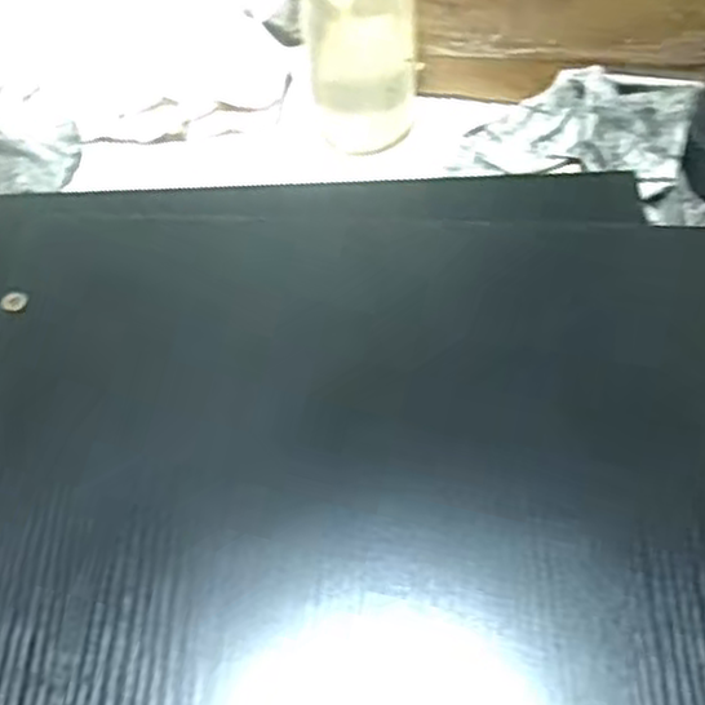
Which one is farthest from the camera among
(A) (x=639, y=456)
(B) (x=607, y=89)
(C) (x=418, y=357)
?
(B) (x=607, y=89)

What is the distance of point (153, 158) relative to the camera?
667 mm

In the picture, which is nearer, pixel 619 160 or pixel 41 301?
pixel 41 301

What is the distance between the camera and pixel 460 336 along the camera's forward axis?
0.48 metres

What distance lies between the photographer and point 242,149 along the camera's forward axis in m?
0.67

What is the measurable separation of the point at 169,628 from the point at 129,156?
0.40 metres

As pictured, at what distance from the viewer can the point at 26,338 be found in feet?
1.53

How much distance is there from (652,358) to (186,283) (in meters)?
0.25

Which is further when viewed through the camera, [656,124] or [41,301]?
[656,124]

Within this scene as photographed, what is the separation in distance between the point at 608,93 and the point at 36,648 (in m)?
0.48

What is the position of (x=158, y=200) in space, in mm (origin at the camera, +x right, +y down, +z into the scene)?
(-111, -87, 521)

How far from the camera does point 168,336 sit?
480 mm

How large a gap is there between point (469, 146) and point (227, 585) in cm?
38.9

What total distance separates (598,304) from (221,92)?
14.18 inches

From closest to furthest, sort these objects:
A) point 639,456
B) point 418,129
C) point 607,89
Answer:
point 639,456 → point 607,89 → point 418,129

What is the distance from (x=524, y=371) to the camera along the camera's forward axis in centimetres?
45.4

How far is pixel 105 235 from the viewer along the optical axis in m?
0.49

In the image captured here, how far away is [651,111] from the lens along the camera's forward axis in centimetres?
63.7

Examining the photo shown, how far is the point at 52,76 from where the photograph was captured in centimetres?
72.3

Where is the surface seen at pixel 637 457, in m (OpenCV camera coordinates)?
(0.128, 0.047, 0.417)

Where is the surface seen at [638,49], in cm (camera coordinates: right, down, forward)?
(19.5, -20.7, 62.2)

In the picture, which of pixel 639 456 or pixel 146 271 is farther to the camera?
pixel 146 271
